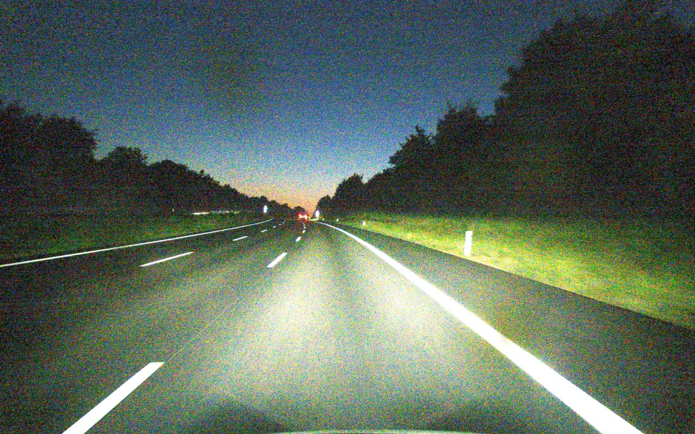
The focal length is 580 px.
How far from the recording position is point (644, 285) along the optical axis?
1113 centimetres

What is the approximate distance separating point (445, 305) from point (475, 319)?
1280 millimetres

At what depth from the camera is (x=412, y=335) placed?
25.0 feet

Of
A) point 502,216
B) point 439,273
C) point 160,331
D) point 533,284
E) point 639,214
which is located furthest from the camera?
point 502,216

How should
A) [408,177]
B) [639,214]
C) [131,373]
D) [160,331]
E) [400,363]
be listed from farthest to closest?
[408,177] → [639,214] → [160,331] → [400,363] → [131,373]

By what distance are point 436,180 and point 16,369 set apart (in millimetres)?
47375

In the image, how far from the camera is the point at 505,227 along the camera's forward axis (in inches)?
1165

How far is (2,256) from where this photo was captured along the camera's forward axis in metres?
19.4

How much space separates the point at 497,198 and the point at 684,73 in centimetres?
1602

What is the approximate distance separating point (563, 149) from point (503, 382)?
70.6 ft

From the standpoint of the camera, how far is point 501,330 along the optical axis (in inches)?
311

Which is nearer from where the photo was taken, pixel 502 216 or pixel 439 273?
pixel 439 273

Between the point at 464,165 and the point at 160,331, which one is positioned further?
the point at 464,165

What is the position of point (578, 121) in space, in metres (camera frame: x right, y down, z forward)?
(10.31, -4.01, 26.73)

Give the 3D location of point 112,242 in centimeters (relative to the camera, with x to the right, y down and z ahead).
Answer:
(-1210, 140, 2940)

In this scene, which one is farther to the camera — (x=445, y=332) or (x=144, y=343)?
(x=445, y=332)

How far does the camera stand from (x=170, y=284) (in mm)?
12783

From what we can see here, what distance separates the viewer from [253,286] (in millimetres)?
12725

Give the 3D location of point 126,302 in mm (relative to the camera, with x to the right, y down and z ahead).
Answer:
(-3983, 1480, 10245)

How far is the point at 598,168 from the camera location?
2148 cm

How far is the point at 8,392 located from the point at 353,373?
3.03 metres

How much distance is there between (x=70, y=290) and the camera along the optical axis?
38.1 ft

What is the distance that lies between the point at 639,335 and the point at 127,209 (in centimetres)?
3268
